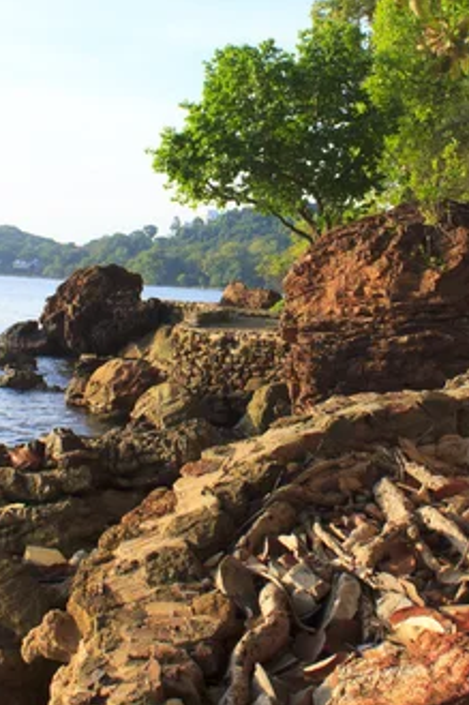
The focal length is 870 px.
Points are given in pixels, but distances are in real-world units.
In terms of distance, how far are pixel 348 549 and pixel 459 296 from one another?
879 centimetres

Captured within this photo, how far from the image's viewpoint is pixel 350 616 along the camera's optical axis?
3.55 metres

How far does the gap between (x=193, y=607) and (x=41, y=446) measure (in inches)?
149

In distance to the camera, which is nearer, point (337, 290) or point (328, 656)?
point (328, 656)

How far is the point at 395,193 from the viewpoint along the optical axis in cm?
2725

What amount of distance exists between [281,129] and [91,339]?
12358mm

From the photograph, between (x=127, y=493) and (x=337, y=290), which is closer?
(x=127, y=493)

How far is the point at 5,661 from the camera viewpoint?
14.3 ft

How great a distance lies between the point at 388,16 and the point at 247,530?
23.9m

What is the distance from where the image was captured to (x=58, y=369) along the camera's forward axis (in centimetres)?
3238

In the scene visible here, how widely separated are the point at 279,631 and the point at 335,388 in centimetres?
927

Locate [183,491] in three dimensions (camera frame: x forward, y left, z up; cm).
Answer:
(494, 28, -76)

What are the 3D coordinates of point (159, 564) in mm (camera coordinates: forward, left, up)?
(4046, 336, -941)

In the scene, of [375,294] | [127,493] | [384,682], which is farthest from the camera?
[375,294]

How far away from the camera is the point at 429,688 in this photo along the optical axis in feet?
9.09

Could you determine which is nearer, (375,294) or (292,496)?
(292,496)

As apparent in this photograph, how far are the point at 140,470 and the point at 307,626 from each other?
3.83 metres

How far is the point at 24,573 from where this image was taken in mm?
4955

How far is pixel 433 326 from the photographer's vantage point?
40.3 feet

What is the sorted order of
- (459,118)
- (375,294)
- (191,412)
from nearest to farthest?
(375,294), (191,412), (459,118)

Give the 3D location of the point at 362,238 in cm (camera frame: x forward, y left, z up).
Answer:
(1294, -192, 170)

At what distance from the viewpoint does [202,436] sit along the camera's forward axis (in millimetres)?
7814

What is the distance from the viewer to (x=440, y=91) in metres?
24.5
